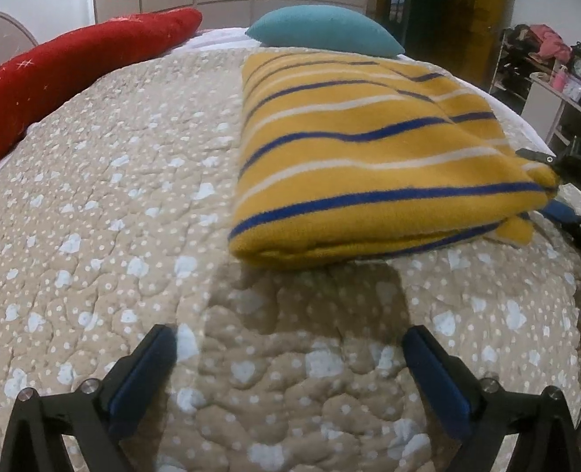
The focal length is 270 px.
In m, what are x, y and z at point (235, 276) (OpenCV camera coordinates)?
(-0.034, 0.025, 0.166)

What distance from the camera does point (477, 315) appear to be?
15.5cm

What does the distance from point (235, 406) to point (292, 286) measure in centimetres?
7.9

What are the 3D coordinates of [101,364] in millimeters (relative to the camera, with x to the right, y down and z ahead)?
(-116, 76, 122)

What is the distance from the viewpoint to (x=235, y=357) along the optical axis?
136 mm

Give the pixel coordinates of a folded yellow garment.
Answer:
(364,164)

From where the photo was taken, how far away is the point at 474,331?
148 millimetres

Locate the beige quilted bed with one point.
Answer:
(86,226)

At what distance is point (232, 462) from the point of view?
97mm

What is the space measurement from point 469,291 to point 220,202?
19.6 cm

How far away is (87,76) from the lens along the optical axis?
40.5 centimetres

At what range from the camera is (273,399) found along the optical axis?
0.122 m

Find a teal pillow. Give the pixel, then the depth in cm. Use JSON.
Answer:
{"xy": [324, 32], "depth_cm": 62.9}

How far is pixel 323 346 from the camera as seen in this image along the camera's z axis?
142mm

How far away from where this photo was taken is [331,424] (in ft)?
0.377

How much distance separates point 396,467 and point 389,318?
3.61 inches

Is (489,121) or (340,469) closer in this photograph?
(340,469)

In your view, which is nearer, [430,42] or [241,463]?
[241,463]

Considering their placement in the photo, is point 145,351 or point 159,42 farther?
point 159,42

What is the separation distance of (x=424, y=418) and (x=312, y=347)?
0.262ft

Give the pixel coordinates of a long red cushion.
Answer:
[42, 81]
